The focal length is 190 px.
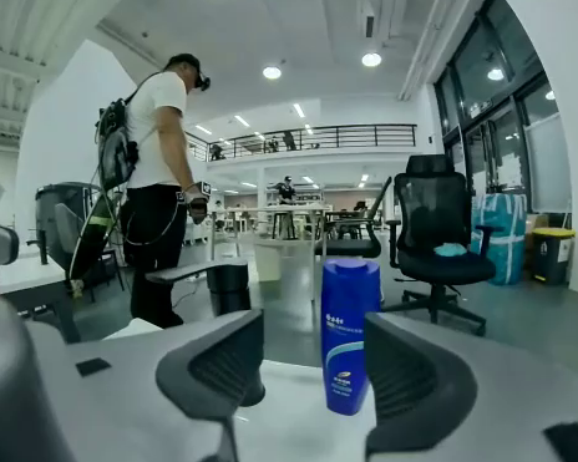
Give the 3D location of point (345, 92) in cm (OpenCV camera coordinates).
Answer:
(164.5, -426.4, 475.6)

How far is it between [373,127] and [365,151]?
0.961m

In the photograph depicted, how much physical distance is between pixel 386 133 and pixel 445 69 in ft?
7.983

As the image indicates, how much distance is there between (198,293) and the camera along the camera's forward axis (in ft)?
5.582

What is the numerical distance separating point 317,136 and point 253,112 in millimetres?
2511

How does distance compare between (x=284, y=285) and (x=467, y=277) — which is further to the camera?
(x=284, y=285)

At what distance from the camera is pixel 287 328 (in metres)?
1.094

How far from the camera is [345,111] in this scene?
16.564 feet

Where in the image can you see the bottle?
(349, 335)

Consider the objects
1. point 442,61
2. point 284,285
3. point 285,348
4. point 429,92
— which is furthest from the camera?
point 429,92

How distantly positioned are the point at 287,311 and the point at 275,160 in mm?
5185

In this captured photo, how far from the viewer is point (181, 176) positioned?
2.398 ft

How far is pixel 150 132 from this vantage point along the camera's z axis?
0.682 meters

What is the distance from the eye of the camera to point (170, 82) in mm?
644

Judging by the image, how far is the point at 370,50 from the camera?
336.1 centimetres

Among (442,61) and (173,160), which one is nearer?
(173,160)

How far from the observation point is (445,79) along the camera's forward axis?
281.4cm

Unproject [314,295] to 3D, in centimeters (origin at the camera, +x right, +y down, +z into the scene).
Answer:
(20.2, 53.4, 149.7)
